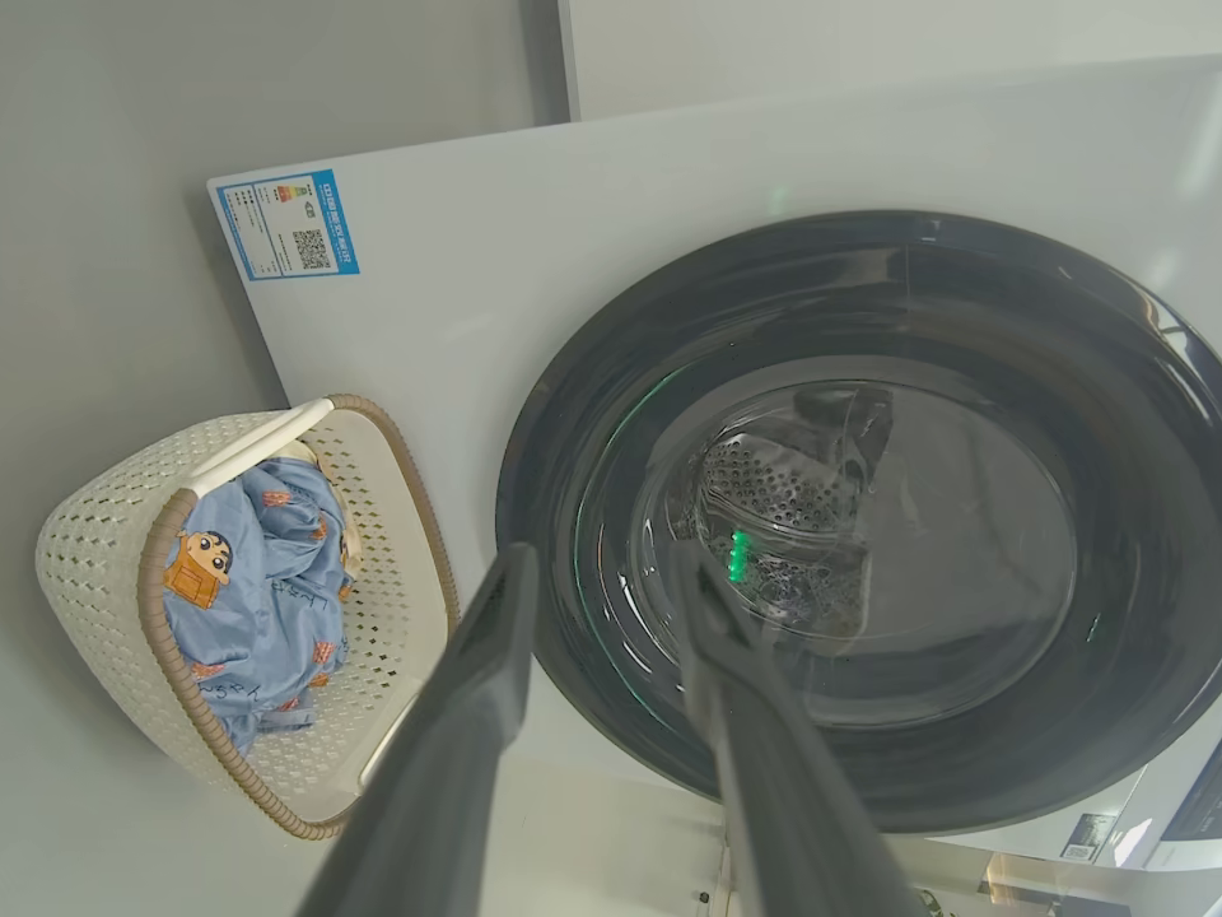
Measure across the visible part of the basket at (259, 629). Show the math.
Actual span ≈ 24.6 cm
Endpoints: (124, 710), (435, 524)
Span in pixels = √((435 − 124)² + (710 − 524)²) = 362 px
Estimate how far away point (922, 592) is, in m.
0.48
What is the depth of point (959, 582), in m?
0.46
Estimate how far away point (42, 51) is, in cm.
36.7
